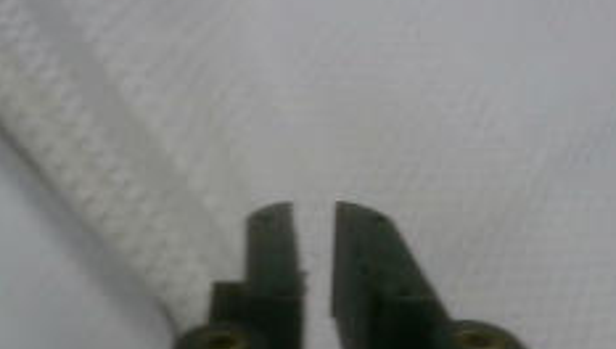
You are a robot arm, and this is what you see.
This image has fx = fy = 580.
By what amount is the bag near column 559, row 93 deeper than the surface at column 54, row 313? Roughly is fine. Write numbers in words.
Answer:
one hundred five millimetres
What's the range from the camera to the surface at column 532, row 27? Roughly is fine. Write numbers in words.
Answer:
two hundred eighty-six millimetres
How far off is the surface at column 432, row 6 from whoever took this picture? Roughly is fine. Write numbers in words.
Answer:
two hundred seventy-three millimetres
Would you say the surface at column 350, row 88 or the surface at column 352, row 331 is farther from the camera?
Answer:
the surface at column 350, row 88
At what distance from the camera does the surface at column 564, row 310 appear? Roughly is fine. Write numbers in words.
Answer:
two hundred twenty millimetres
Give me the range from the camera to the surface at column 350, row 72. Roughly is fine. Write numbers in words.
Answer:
two hundred forty-two millimetres
